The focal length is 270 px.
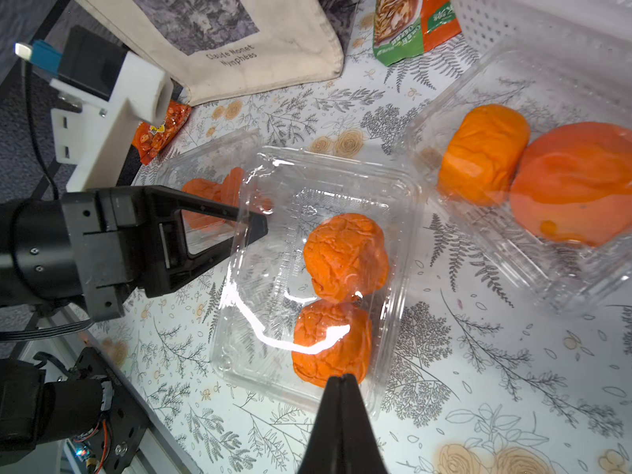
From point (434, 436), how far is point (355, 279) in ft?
0.428

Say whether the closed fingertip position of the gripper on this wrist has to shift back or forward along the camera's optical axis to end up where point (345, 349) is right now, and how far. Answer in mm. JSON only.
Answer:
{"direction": "forward", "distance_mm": 90}

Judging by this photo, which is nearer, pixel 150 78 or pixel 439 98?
pixel 150 78

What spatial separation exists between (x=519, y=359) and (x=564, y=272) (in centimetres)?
7.1

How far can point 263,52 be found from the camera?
406 millimetres

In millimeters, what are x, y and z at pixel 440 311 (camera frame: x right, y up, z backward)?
(108, -61, -221)

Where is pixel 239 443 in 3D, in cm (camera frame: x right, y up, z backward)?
(-7.7, -19.6, -27.5)

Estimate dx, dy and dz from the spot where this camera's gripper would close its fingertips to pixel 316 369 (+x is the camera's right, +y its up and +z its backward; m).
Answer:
(-0.007, -0.037, -0.095)

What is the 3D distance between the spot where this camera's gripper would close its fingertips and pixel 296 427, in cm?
19.6

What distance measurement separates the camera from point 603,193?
0.476ft

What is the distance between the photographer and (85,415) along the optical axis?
35.4 centimetres

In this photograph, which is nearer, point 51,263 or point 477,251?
point 51,263

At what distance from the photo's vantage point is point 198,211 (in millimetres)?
196

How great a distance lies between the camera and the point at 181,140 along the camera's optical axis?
53.3cm

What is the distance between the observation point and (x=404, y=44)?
1.084 feet

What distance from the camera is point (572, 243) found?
0.169 metres

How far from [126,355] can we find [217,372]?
0.185 meters

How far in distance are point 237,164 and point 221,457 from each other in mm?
347

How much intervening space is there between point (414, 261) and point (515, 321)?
0.292 ft

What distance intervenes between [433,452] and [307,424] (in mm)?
110

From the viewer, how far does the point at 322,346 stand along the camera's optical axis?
0.189 m

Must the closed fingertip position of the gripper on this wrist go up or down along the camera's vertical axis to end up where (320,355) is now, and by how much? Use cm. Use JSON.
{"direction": "down", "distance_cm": 2.7}

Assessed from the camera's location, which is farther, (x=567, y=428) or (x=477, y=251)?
(x=477, y=251)

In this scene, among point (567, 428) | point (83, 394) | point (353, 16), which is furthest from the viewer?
point (353, 16)

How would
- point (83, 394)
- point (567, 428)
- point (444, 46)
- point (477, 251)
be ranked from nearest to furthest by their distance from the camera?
point (567, 428), point (477, 251), point (444, 46), point (83, 394)

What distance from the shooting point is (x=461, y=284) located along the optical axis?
22.0cm

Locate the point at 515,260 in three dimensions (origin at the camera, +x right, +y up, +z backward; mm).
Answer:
(165, -18, -206)
